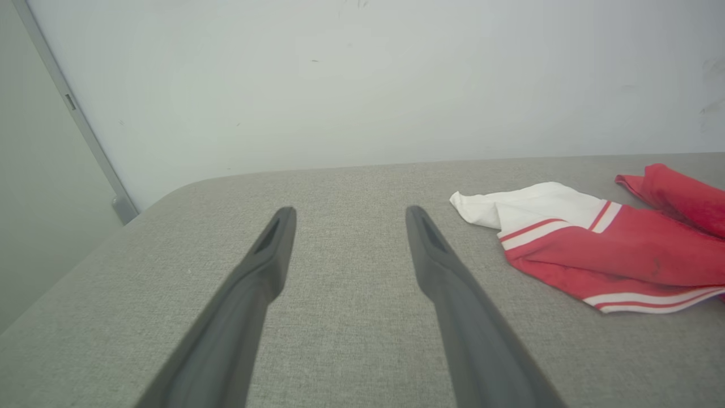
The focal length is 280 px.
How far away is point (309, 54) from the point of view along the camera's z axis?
1.855ft

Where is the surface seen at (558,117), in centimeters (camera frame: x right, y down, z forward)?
(43.4, -17.3, 59.1)

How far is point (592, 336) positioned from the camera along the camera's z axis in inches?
7.30

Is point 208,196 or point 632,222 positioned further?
point 208,196

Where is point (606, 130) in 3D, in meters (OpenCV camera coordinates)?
(0.552, -0.147, 0.596)

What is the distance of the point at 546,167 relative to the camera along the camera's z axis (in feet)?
1.324

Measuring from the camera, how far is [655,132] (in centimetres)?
59.0

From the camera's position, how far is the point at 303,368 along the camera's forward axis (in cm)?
19.1

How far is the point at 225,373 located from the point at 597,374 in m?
0.227

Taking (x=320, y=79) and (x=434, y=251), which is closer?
(x=434, y=251)

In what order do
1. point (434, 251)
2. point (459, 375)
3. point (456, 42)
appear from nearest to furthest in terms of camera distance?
1. point (459, 375)
2. point (434, 251)
3. point (456, 42)

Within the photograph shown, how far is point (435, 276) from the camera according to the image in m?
0.078

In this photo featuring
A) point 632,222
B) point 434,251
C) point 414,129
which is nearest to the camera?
point 434,251

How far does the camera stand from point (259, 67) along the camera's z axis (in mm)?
586

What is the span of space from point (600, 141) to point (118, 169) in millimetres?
1240

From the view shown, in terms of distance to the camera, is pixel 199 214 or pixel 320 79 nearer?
pixel 199 214

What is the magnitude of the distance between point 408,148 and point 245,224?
16.87 inches

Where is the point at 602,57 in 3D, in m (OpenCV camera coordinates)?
(0.484, -0.277, 0.526)

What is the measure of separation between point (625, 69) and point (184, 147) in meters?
1.014

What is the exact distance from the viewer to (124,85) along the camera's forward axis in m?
0.624

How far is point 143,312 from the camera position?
0.805 feet

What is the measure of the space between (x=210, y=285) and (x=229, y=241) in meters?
0.066

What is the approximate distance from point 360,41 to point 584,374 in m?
0.587
